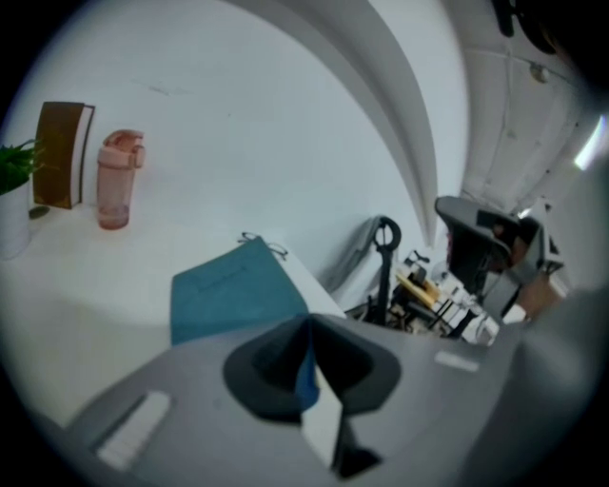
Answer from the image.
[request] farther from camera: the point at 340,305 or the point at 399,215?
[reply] the point at 340,305
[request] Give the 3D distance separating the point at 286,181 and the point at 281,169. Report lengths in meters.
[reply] 0.038 metres
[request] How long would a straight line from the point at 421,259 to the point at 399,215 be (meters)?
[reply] 1.499 metres
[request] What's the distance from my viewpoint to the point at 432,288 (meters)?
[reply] 1.129 metres
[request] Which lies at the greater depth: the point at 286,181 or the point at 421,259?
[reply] the point at 421,259
